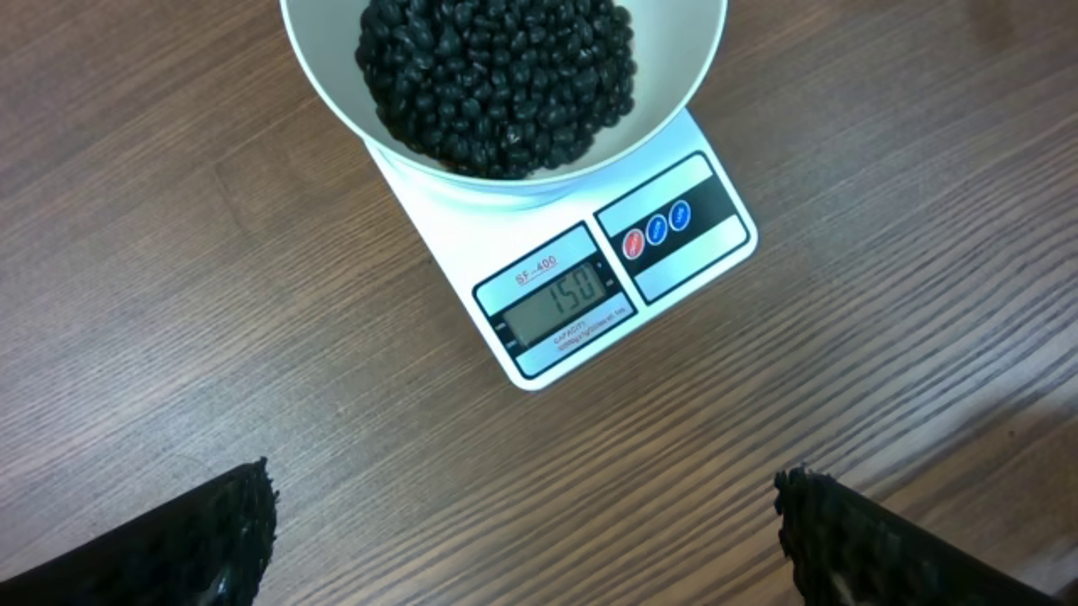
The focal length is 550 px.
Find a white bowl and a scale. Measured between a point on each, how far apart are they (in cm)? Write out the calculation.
White bowl: at (676, 24), depth ≈ 23.7 cm
Scale: at (570, 268), depth ≈ 27.8 cm
Difference across the image ≈ 11.3 cm
Depth difference = 27.8 − 23.7 = 4.1 cm
Straight-line distance = √(difference across the image² + depth difference²) = √(11.3² + 4.1²) = 12.0 cm
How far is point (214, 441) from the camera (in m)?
0.281
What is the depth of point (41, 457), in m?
0.276
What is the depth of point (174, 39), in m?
0.296
